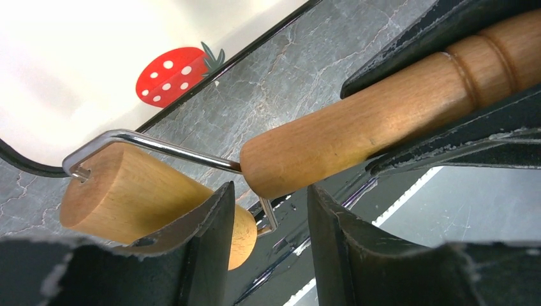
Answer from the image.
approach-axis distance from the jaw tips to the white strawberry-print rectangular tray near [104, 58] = 0.116 m.
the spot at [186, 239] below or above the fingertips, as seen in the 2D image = Below.
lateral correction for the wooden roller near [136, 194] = Left.
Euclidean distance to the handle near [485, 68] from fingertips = 0.104 m.
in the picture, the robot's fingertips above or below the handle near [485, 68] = Below.
